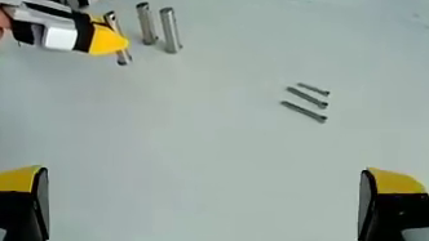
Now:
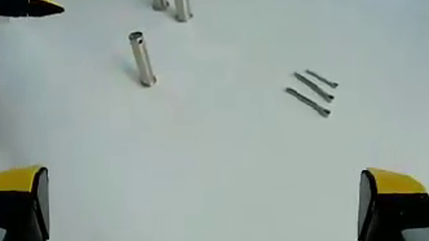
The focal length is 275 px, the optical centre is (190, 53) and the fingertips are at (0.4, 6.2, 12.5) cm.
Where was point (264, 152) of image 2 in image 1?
[266, 161]
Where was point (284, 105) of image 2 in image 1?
[280, 116]
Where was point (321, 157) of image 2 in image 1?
[322, 160]
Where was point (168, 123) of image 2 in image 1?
[167, 143]
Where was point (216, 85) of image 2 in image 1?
[211, 106]
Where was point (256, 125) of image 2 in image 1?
[256, 138]
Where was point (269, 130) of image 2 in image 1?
[269, 141]
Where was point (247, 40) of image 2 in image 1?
[237, 63]
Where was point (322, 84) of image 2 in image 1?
[314, 94]
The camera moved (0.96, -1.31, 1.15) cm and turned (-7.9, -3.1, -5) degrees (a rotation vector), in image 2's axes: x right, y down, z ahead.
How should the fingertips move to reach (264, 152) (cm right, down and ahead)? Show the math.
Match in image 1: (266, 161)
Lens distortion: too large to triangulate
Estimated depth: about 21.3 cm
Right of the camera: about 6.2 cm
Down from the camera: about 8.3 cm
Offset = (right, down, depth) - fingertips = (6.2, 8.3, 21.3) - (0.4, 6.2, 12.5) = (5.8, 2.1, 8.8) cm
Between the fingers? no
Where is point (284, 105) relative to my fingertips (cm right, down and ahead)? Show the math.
Match in image 1: (280, 116)
Lens distortion: too large to triangulate
Estimated depth: about 25.0 cm
Right of the camera: about 9.1 cm
Down from the camera: about 5.0 cm
Offset = (right, down, depth) - fingertips = (9.1, 5.0, 25.0) - (0.4, 6.2, 12.5) = (8.7, -1.2, 12.5) cm
Between the fingers? no
